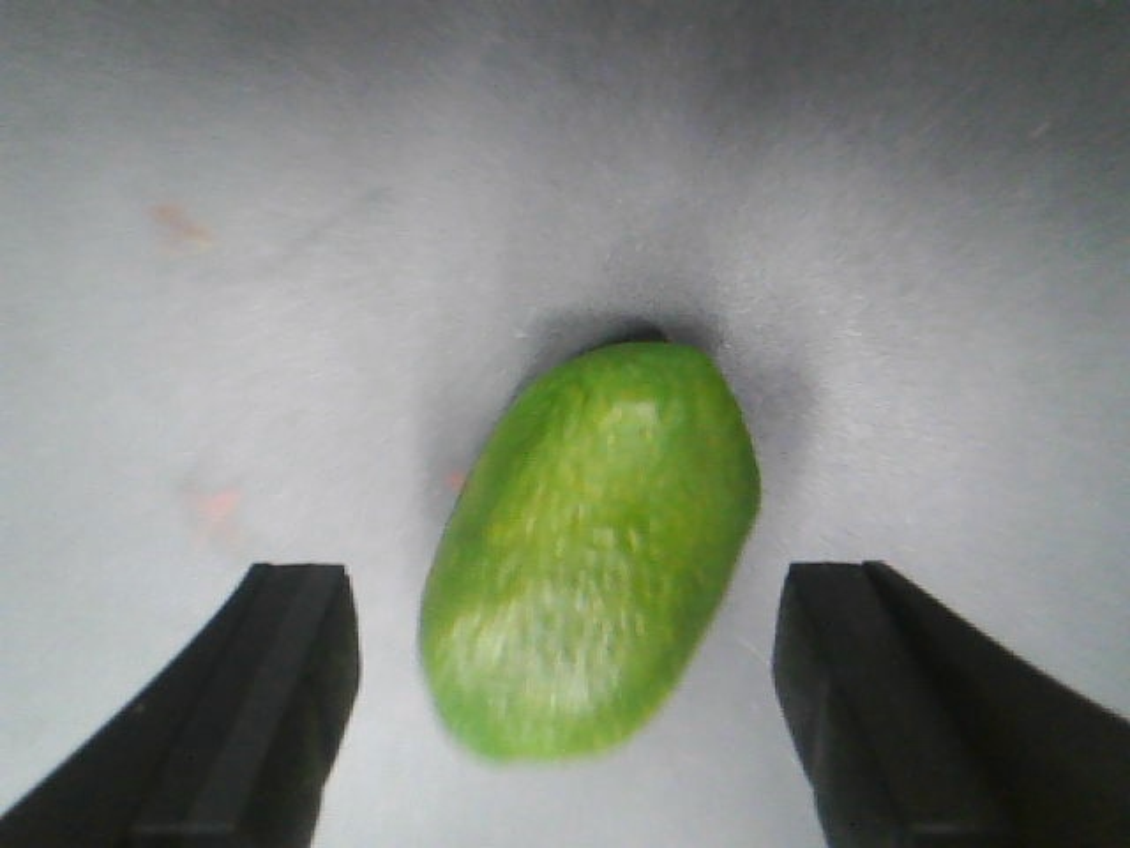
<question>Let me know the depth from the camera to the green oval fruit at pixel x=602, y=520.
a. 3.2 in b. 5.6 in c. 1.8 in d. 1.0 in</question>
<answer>b.</answer>
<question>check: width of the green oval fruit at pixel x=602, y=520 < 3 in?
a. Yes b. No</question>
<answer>a.</answer>
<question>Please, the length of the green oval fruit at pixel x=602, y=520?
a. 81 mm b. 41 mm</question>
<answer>a.</answer>
